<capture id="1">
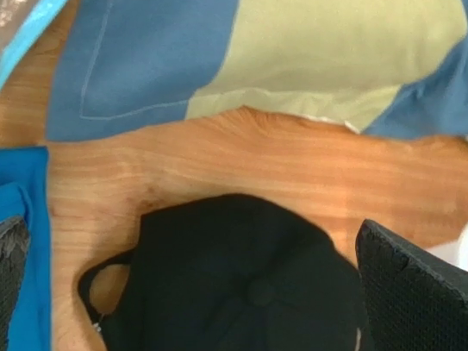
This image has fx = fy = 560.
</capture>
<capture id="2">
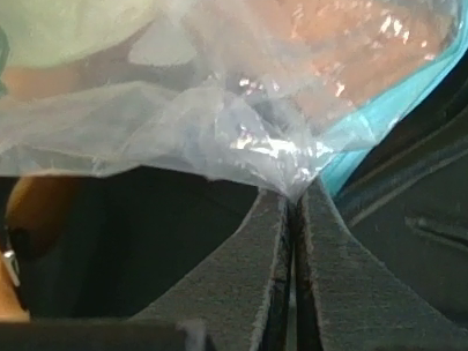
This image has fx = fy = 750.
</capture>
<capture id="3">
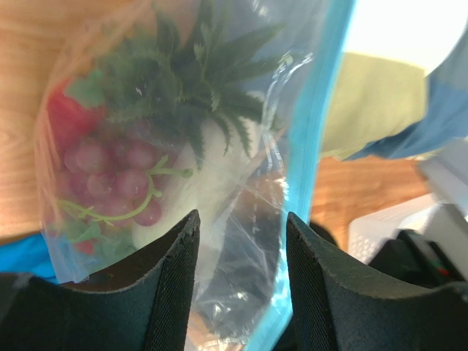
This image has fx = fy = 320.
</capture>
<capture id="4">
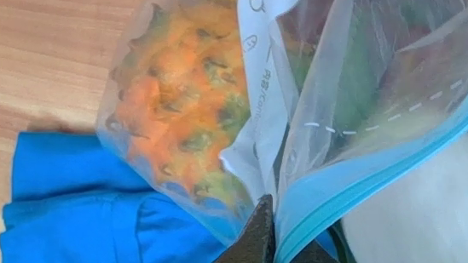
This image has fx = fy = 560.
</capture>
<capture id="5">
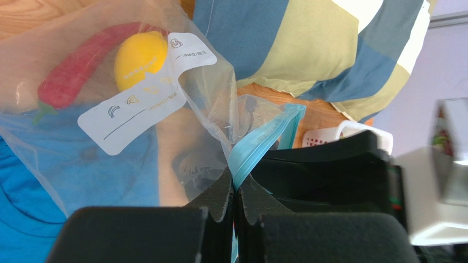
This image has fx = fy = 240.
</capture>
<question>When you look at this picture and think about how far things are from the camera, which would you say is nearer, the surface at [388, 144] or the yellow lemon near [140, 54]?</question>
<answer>That's the yellow lemon near [140, 54].</answer>
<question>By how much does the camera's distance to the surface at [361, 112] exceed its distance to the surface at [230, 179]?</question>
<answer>That's about 55.2 centimeters.</answer>
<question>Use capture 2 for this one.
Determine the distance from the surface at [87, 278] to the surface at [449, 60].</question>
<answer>Best guess: 21.4 centimeters.</answer>
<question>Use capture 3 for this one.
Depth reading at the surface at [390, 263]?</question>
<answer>It's roughly 16.1 centimeters from the lens.</answer>
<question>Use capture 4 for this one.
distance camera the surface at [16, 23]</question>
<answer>34.4 centimeters, roughly.</answer>
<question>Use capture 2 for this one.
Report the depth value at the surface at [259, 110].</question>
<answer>I'd estimate 13.8 centimeters.</answer>
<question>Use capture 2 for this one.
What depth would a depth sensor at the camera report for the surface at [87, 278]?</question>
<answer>Its depth is about 32.4 centimeters.</answer>
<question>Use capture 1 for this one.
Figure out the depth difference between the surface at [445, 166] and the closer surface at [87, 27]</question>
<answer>The gap is 25.1 centimeters.</answer>
